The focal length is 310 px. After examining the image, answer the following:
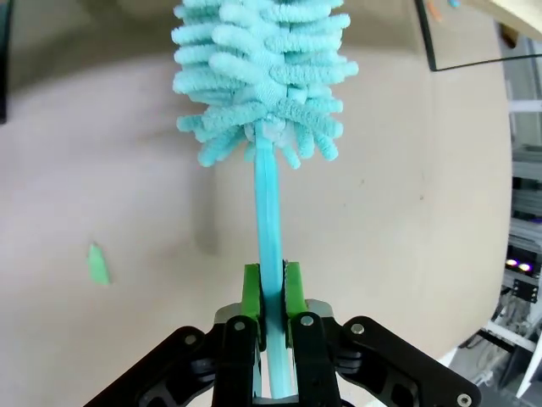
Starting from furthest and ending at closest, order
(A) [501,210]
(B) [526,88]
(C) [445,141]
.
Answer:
(B) [526,88] → (A) [501,210] → (C) [445,141]

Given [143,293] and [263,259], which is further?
[143,293]

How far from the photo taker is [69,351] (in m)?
0.196

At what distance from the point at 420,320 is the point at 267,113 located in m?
0.339

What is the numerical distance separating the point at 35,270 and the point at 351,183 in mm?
267

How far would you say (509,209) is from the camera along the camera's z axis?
0.377 metres

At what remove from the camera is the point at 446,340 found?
37.2 cm

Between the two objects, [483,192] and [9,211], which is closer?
[9,211]

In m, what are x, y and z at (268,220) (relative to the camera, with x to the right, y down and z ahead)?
(-0.002, 0.005, 0.122)

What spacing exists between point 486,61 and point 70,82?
1.485 feet

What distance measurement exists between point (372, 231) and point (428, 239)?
0.284 ft

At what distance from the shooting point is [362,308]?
0.292 meters

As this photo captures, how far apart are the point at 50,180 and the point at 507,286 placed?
1.700 m

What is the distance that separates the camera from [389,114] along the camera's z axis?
26.2 centimetres

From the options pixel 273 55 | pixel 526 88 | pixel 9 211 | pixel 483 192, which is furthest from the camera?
pixel 526 88

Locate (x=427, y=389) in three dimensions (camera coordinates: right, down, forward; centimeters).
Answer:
(4.6, 5.3, 7.2)

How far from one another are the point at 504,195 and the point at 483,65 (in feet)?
0.621

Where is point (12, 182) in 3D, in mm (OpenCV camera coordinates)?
(-186, -18, 163)

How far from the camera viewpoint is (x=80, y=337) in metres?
0.199

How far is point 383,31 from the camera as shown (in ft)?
0.806

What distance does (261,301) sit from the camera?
0.411 feet

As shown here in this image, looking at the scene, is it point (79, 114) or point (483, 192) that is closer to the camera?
point (79, 114)

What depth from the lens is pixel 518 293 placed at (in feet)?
3.624
